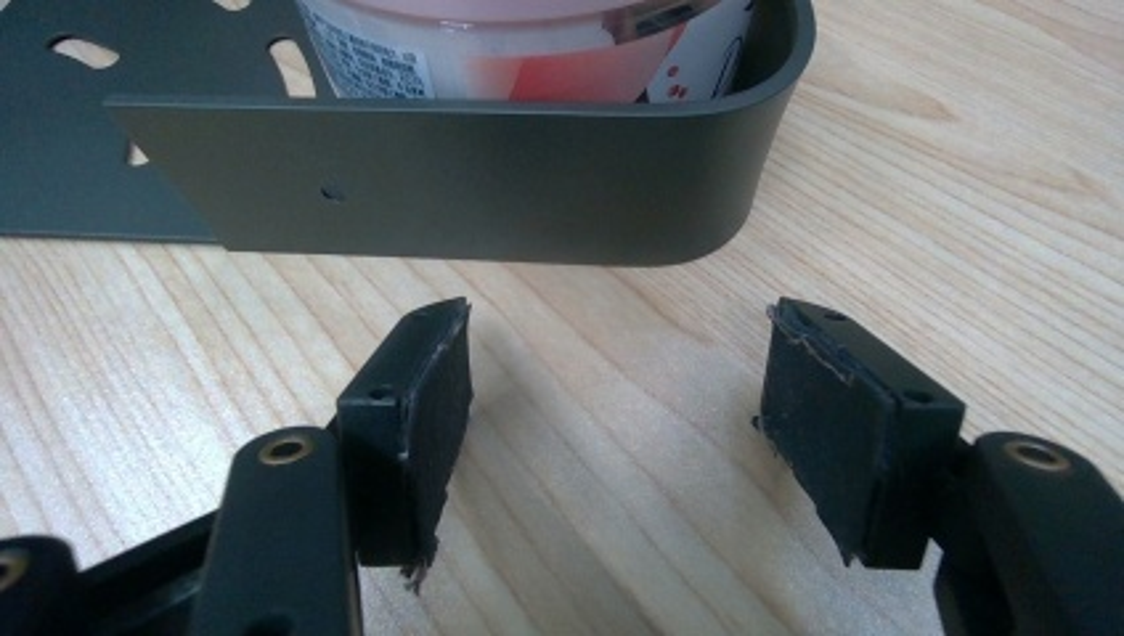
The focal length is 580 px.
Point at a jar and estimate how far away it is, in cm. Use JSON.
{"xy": [430, 49], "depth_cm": 8.8}
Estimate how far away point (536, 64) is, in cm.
8.9
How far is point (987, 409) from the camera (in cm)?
10.7
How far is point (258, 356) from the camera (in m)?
0.116
